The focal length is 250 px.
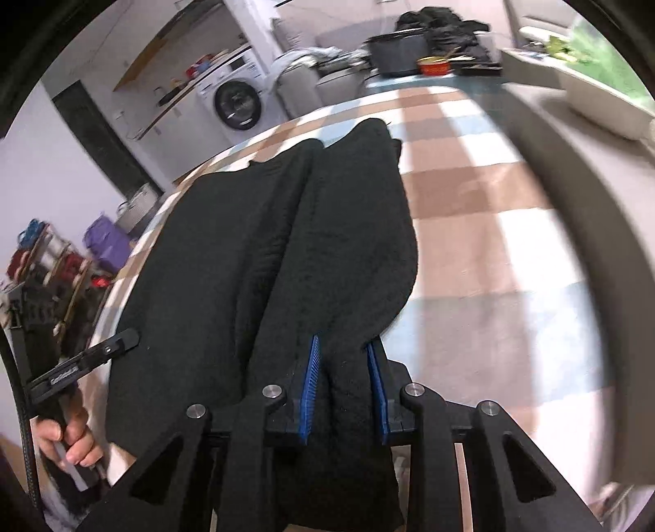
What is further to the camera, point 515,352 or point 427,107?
point 427,107

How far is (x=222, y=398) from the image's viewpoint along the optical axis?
13.5cm

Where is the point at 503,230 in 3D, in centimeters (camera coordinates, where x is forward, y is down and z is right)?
(14.2, -3.6, 11.5)

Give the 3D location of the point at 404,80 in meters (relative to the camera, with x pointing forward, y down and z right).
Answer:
(0.741, -0.810, 0.273)

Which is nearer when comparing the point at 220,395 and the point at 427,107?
the point at 220,395

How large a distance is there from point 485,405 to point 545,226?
14.3 cm

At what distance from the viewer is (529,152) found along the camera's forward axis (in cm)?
17.5

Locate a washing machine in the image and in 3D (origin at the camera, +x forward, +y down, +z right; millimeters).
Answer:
[237, 100], at (1675, -1620, -880)

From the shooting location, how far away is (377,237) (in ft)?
0.549

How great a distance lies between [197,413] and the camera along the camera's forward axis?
0.204ft

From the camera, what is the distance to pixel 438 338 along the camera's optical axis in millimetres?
128

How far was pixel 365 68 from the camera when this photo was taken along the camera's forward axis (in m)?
1.177

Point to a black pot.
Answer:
(397, 53)

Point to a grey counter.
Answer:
[593, 204]

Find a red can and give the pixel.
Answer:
(433, 66)

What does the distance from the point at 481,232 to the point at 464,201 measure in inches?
1.40

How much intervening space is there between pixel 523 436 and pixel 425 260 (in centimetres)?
12.7

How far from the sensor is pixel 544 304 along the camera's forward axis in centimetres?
10.6

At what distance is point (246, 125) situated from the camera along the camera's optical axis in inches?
71.68

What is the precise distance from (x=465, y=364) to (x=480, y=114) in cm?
32.9
